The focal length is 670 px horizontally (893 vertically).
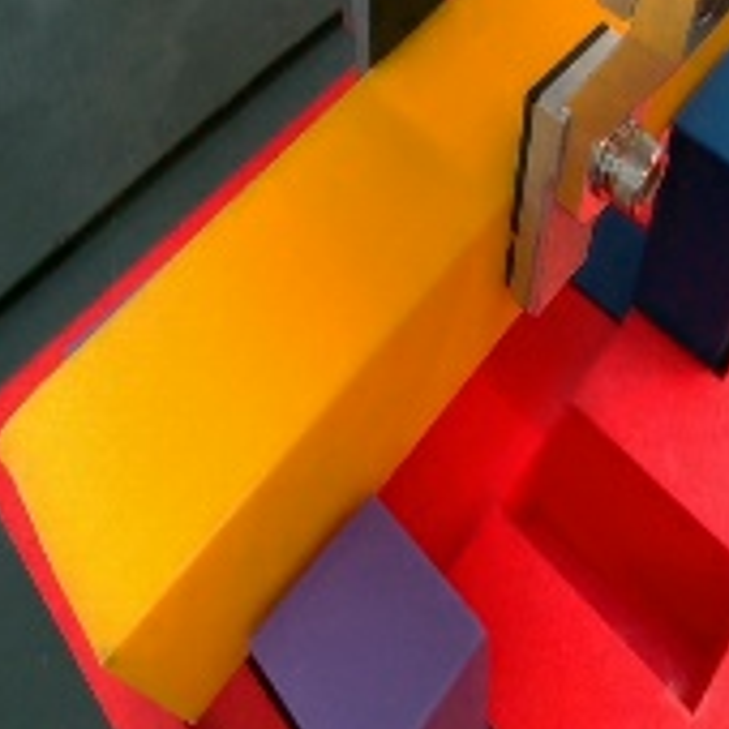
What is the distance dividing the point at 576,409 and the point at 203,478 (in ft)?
0.412

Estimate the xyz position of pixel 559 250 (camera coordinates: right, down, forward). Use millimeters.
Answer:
(37, -16, 124)

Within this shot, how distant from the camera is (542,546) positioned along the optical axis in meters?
0.222

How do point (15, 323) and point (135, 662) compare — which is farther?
point (15, 323)

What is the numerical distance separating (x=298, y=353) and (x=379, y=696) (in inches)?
1.79

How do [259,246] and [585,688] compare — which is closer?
[259,246]

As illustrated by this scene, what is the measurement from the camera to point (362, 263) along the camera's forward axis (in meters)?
0.116

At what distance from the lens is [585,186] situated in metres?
0.105

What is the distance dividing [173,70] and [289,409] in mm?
265

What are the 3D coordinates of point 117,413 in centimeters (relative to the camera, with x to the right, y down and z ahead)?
(-3.8, 0.6, 10.7)

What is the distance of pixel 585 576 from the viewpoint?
8.64 inches

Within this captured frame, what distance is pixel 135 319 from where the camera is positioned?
0.375 feet

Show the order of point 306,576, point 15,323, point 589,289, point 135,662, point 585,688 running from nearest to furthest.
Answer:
1. point 135,662
2. point 306,576
3. point 585,688
4. point 589,289
5. point 15,323

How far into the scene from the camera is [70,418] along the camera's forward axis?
0.354 feet

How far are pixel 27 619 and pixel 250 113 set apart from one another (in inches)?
7.96

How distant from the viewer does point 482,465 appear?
0.200 m

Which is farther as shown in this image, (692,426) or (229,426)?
(692,426)

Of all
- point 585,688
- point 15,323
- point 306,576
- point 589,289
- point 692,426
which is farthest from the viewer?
point 15,323

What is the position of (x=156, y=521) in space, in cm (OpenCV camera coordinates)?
(-3.0, 1.7, 10.0)

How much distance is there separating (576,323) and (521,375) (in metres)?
0.024

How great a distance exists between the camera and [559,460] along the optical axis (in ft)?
0.688

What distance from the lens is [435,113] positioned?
0.416 feet
